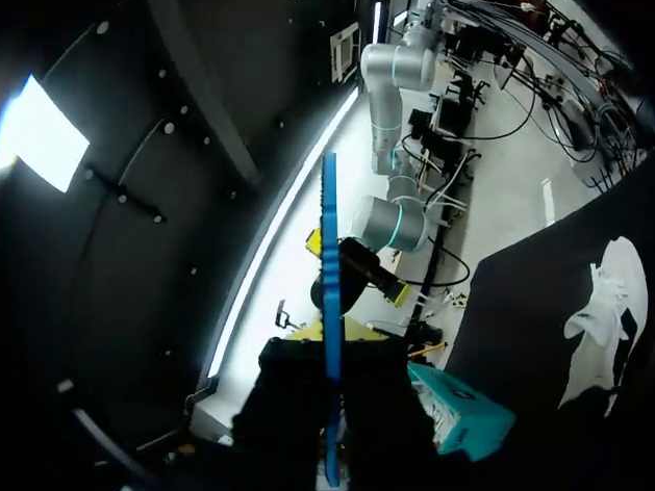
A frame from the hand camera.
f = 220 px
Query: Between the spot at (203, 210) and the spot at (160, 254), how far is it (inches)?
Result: 35.0 in
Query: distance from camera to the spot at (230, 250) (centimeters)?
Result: 318.9 cm
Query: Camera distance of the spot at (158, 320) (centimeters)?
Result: 237.0 cm
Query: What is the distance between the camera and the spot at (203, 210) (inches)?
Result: 108.0 in
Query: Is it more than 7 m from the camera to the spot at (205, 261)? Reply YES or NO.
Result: NO
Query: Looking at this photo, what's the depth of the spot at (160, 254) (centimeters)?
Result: 222.2 cm
